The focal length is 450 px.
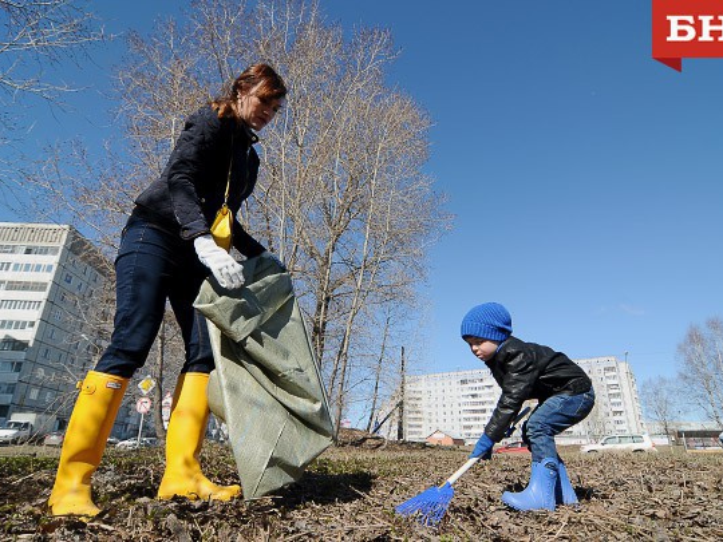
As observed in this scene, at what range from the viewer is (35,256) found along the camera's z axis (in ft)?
206

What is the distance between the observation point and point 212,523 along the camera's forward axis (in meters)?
1.65

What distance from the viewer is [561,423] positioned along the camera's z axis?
2.63m

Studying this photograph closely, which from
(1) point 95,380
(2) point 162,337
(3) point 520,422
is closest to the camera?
(1) point 95,380

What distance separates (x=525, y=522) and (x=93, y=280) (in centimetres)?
7921

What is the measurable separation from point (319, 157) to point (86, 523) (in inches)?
485

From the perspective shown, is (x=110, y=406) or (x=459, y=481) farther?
(x=459, y=481)

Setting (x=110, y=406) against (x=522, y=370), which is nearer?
(x=110, y=406)

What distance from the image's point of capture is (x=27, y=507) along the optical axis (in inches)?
73.4

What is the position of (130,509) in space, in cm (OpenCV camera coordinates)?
(-88, 90, 175)

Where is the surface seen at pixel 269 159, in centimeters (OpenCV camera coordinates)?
(-251, -306, 1253)

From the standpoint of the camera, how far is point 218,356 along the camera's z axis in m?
2.03

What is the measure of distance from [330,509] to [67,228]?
38.1ft

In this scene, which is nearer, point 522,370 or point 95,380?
point 95,380

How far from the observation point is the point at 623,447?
24.5 metres

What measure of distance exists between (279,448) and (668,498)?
215cm

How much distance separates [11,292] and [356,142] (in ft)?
217

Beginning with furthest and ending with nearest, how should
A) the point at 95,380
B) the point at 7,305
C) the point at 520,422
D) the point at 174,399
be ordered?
the point at 7,305
the point at 520,422
the point at 174,399
the point at 95,380

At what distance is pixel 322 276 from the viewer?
15.0m

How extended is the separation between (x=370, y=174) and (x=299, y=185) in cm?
343

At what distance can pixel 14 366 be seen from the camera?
58019mm

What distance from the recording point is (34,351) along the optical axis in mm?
58986

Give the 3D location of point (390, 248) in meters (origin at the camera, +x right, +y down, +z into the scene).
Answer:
(1.03, -0.81, 16.02)
